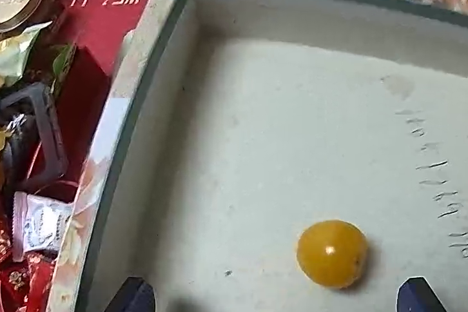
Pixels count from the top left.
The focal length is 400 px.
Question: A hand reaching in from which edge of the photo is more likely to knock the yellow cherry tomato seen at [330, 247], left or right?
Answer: Right

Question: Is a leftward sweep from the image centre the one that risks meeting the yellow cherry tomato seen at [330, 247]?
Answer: No

